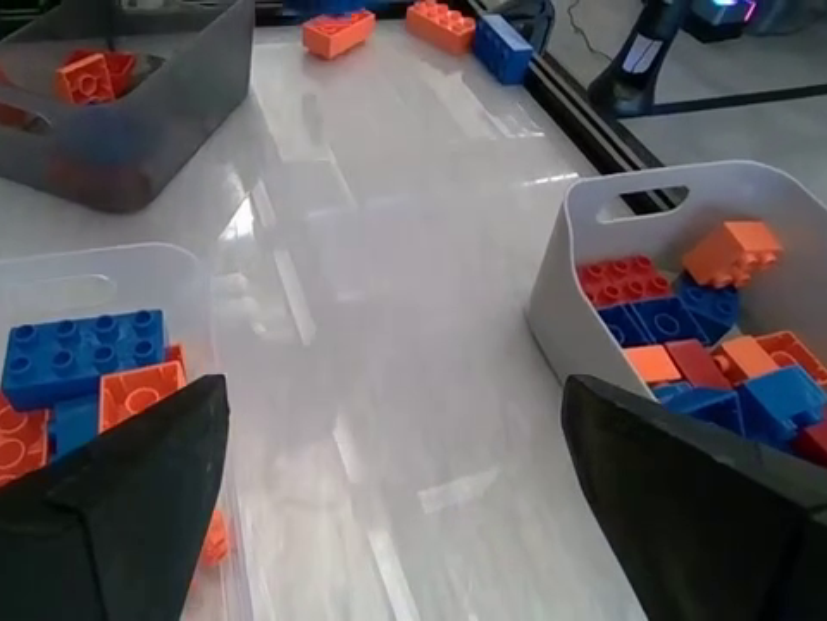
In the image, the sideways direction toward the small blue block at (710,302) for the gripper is right.
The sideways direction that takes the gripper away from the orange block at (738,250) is left.
